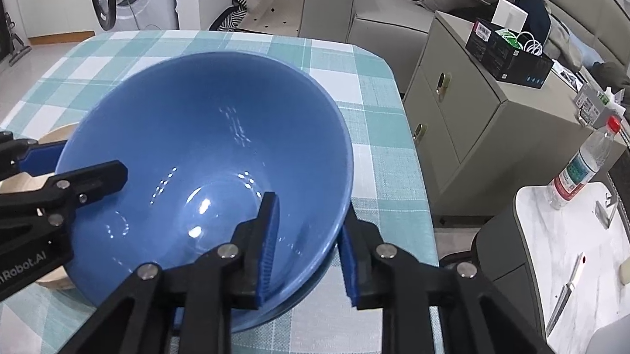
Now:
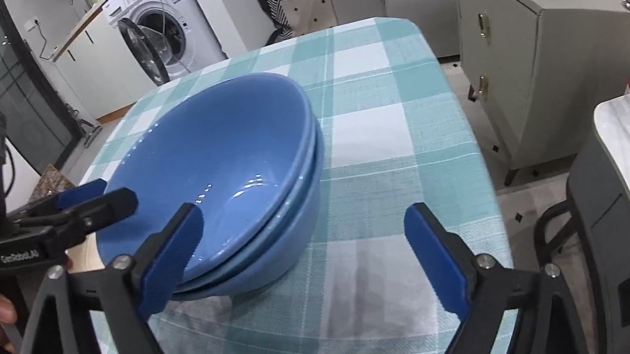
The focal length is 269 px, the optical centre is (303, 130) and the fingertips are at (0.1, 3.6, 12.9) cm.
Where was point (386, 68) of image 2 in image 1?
[359, 104]
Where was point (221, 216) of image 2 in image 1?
[188, 209]
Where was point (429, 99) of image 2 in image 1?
[396, 151]
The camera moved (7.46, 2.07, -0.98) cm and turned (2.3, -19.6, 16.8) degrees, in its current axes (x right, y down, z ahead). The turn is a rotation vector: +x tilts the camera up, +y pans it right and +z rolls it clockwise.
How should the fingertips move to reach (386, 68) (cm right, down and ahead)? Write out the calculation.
In image 1: (359, 104)
Lens distortion: small
Without the rotation = (359, 104) rotated by (-2.3, 19.6, -16.8) degrees = (454, 80)
Shift in x = 454 - 386 = 68 px
Pixels from centre = 454 - 303 = 151 px
Depth = (focal length · move right - pixels from centre · move ahead) / shift = (269 · 7.46 - 151 · (-0.98)) / 68 = (2006.74 - (-147.98)) / 68 = 2154.72 / 68 = 31.7 cm
Right of the camera ≈ 10.3 cm
Down from the camera ≈ -7.7 cm
From the fingertips = (right, down, depth) - fingertips = (10.3, -7.7, 31.7) - (0.1, 3.6, 12.9) = (10.2, -11.3, 18.8) cm
Would closing now pinch that exact spot? no
